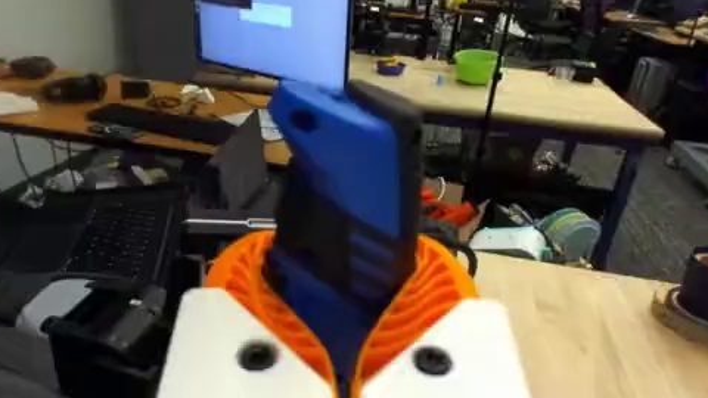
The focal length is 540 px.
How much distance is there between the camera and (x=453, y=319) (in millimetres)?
149

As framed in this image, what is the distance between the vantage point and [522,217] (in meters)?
1.126

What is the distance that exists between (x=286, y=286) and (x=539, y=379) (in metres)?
0.557

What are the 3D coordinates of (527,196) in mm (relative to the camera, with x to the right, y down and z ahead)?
(720, -9, 2292)

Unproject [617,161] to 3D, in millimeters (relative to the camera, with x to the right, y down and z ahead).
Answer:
(1785, -255, 3771)

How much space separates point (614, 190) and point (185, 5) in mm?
2475

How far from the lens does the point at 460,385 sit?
130 millimetres

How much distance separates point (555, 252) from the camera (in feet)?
3.334

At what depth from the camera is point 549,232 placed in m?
1.088

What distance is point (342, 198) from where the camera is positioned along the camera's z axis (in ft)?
0.523

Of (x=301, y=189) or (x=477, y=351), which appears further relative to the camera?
(x=301, y=189)

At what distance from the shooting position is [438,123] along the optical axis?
2.195 meters

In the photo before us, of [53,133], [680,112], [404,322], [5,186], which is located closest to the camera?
[404,322]

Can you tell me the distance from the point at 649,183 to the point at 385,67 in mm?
2225

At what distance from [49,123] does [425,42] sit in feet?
13.201

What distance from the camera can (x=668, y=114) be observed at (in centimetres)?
454.6

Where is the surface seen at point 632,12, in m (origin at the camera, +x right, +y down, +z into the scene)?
(3.090, -2.081, 6.210)

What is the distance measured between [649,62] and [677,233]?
97.78 inches

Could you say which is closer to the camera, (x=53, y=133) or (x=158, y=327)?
(x=158, y=327)

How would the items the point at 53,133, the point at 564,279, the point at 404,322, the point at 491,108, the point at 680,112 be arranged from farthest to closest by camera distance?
the point at 680,112 > the point at 491,108 > the point at 53,133 > the point at 564,279 > the point at 404,322

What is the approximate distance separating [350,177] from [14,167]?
2.897 metres

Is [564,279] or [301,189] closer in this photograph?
[301,189]

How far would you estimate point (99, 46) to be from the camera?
3.031 meters
